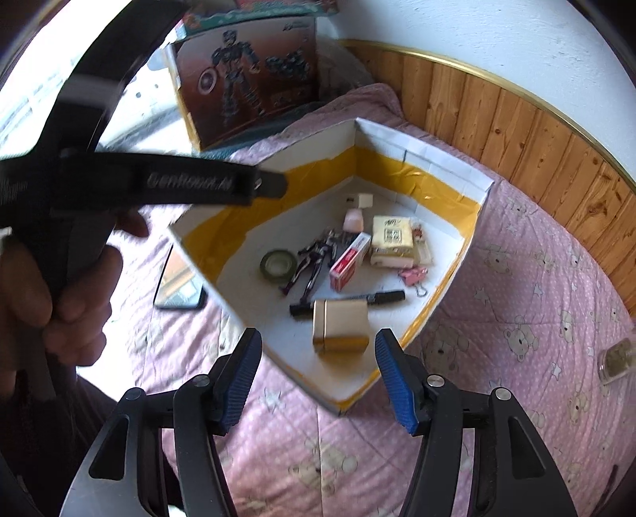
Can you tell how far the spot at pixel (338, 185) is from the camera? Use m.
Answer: About 0.389 m.
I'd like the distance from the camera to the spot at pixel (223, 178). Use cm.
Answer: 8.2 cm, roughly.
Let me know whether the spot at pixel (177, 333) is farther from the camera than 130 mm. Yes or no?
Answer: Yes
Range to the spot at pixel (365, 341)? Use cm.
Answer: 21.5 cm.
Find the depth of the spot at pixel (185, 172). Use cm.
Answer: 6.9 cm from the camera.
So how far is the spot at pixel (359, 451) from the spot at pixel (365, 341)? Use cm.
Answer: About 11.5 cm apart.
